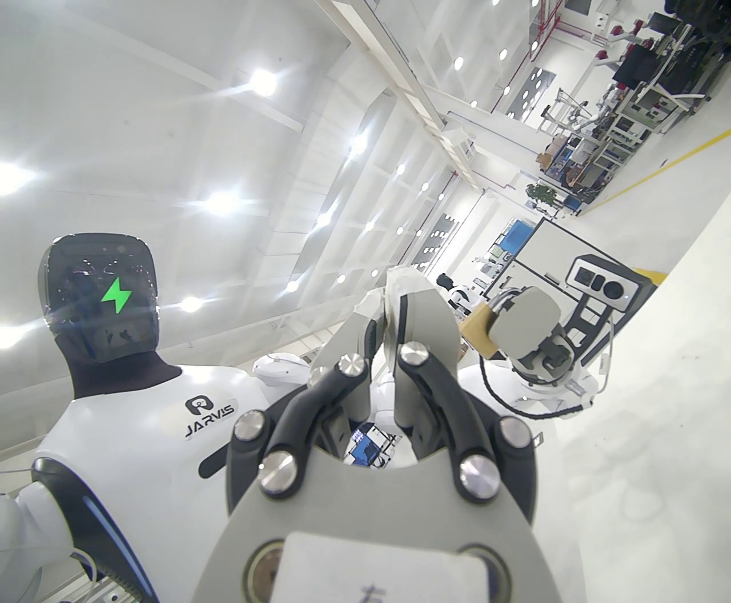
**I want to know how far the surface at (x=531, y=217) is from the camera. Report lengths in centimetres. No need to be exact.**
597

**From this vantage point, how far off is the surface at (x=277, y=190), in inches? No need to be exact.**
149

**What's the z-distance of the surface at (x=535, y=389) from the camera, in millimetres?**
347

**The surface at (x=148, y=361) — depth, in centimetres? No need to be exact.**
39

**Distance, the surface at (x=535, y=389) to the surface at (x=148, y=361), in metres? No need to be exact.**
0.55

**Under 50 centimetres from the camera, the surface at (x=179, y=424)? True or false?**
true

